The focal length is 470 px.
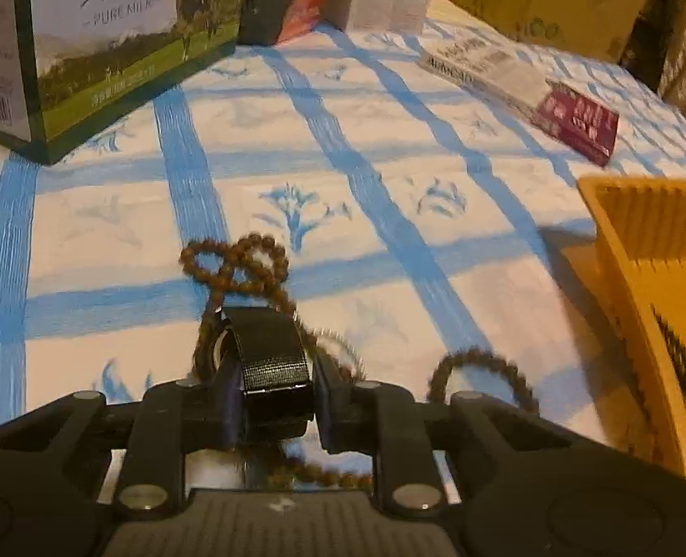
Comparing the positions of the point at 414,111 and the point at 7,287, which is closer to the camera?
the point at 7,287

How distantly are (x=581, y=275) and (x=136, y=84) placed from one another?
0.37 m

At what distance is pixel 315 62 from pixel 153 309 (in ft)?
1.18

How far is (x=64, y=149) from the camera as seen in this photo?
0.27m

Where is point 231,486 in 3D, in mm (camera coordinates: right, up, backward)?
(-42, -83, -169)

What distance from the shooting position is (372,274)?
0.27m

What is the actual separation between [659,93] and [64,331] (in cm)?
218.4

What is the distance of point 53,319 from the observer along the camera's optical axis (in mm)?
195

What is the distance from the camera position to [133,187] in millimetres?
270

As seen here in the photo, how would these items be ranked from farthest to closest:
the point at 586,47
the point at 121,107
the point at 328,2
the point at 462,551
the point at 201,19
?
the point at 586,47, the point at 328,2, the point at 201,19, the point at 121,107, the point at 462,551

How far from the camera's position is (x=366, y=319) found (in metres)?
0.24

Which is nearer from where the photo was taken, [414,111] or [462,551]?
[462,551]

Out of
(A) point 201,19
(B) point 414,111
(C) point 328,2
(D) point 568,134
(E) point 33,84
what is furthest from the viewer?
(C) point 328,2

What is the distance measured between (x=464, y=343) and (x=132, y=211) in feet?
0.68

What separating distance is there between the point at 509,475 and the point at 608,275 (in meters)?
0.28

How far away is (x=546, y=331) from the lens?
26.8 cm

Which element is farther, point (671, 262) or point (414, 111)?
point (414, 111)

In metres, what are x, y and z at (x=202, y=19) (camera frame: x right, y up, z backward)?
(-0.122, 0.235, -0.362)

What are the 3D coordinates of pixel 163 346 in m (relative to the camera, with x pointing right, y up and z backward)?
(-0.083, -0.033, -0.204)

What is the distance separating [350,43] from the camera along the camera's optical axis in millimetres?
536

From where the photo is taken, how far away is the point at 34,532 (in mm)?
44

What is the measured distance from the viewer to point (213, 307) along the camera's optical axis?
223 millimetres

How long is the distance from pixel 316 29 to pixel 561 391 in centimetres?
52.3
